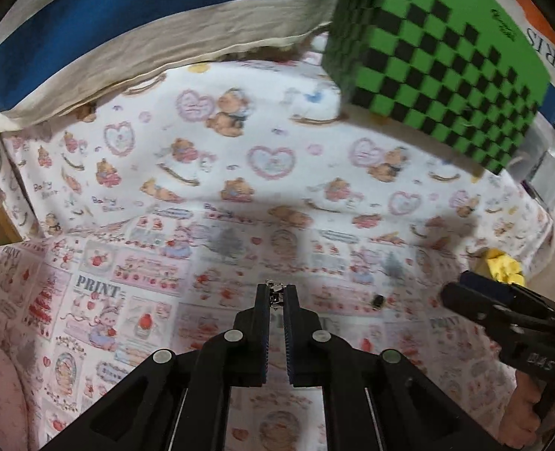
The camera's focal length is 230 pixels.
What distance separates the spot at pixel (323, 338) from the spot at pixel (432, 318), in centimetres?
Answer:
About 19.4 cm apart.
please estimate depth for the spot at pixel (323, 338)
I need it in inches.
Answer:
That's 3.0 in.
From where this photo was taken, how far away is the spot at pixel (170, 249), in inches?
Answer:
7.5 in or so.
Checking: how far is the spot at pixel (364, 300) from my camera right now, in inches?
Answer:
Approximately 7.5 in.
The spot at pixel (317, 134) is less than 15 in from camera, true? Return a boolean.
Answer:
true
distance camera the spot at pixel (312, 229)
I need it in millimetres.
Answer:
233 mm.
